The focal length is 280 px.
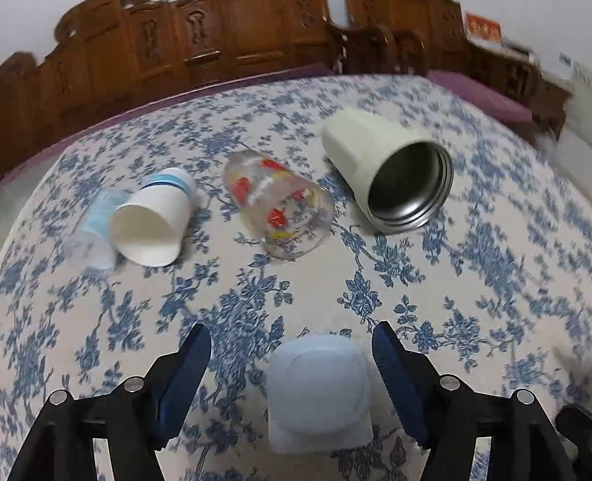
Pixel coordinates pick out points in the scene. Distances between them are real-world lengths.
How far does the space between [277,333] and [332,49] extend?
1281 millimetres

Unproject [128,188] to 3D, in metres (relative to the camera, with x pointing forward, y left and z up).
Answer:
(0.338, 0.231, 0.074)

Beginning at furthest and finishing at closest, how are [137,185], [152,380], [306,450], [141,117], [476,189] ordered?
[141,117] > [137,185] > [476,189] > [306,450] > [152,380]

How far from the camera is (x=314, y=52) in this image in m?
1.09

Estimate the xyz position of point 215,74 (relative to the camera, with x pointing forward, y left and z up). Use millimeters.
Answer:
(1071, 352, 746)

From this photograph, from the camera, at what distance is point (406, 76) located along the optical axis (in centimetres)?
64.7

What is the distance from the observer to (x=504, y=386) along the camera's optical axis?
142mm

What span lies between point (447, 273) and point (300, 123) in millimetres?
321

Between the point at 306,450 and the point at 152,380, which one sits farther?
the point at 306,450

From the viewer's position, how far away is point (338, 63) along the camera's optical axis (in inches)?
40.09

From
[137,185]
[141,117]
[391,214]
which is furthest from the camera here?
[141,117]

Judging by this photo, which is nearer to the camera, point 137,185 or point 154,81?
point 137,185

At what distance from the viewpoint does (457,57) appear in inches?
44.66

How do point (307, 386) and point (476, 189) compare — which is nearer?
point (307, 386)

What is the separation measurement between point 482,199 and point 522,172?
14.4 cm

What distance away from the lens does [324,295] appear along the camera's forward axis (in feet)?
0.69

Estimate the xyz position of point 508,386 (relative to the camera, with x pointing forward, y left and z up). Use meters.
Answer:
(0.141, -0.155, -0.103)

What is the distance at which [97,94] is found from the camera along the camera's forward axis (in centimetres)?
96.9

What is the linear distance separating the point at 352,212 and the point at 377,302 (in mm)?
101

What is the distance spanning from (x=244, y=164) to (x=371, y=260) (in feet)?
0.46

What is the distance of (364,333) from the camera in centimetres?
18.6

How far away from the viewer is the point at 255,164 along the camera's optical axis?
0.24m

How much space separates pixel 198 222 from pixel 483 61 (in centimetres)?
160.9
